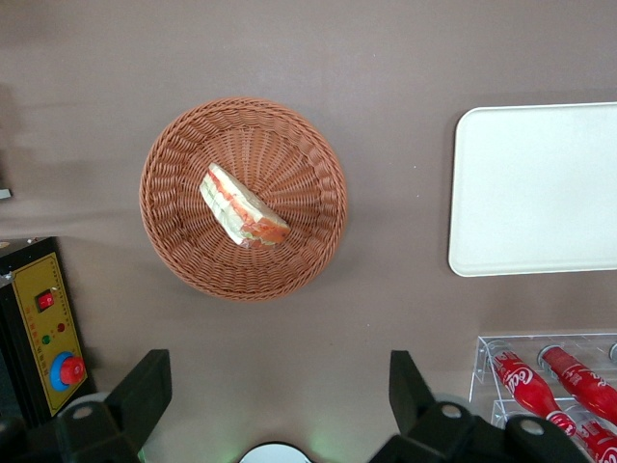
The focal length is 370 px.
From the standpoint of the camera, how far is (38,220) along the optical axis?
0.58 m

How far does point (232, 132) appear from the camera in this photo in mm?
544

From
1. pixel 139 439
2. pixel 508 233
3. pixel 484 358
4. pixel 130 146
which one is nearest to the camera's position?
pixel 139 439

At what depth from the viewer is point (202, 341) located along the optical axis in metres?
0.65

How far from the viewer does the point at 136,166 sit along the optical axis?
0.56 metres

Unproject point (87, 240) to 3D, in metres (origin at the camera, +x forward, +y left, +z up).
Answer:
(0.593, 0.357, -0.007)

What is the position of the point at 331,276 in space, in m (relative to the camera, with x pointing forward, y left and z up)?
(0.618, -0.033, -0.066)

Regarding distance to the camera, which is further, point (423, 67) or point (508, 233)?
point (508, 233)

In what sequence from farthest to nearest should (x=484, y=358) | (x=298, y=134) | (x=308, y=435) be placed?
1. (x=308, y=435)
2. (x=484, y=358)
3. (x=298, y=134)

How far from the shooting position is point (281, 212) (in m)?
0.57

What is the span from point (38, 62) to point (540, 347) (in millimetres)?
916

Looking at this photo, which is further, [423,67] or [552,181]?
[552,181]

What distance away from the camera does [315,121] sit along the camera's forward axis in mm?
552

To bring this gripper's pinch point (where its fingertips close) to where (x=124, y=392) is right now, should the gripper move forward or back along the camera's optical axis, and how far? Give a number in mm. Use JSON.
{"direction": "back", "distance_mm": 48}

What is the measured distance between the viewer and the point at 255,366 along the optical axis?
66.0 cm

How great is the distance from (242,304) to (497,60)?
54.0 centimetres

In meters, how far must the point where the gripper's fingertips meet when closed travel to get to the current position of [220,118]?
0.43

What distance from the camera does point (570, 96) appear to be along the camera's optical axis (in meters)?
0.55

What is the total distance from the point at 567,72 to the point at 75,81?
2.328 feet

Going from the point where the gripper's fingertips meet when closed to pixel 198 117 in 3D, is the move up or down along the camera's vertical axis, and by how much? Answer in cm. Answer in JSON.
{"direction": "up", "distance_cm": 21.2}

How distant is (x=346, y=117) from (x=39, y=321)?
1.761ft

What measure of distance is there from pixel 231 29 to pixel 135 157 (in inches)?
9.19

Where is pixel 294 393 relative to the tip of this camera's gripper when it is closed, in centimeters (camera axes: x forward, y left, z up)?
(51.3, 1.8, -23.1)

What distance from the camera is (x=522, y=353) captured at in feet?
2.16

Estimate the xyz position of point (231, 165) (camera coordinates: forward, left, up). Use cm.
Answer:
(55.8, 11.8, 10.6)

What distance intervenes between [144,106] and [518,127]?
555mm

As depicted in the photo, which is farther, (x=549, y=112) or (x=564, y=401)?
(x=564, y=401)
